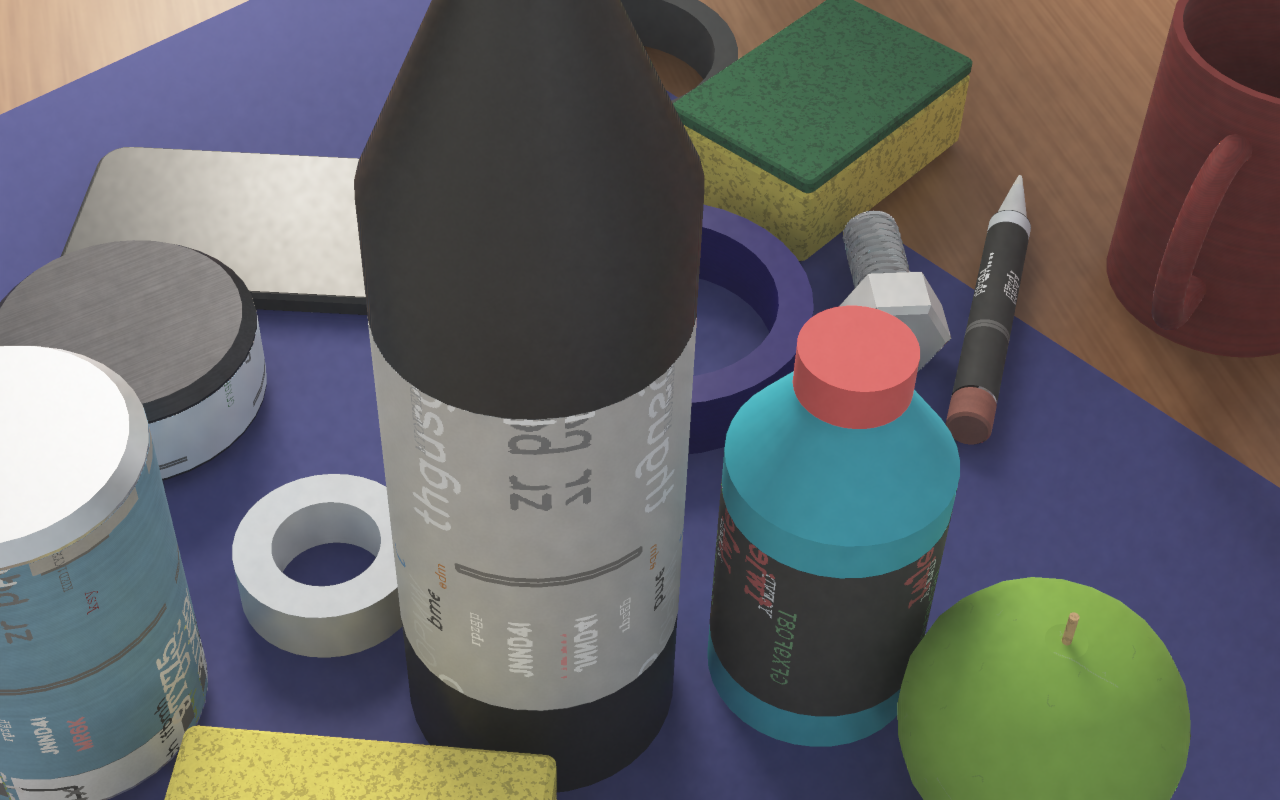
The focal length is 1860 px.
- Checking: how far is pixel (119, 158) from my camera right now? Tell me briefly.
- It's about 685 mm away.
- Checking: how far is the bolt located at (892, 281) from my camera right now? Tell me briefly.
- It's about 614 mm away.
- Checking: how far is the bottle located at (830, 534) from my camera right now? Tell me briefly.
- It's about 461 mm away.
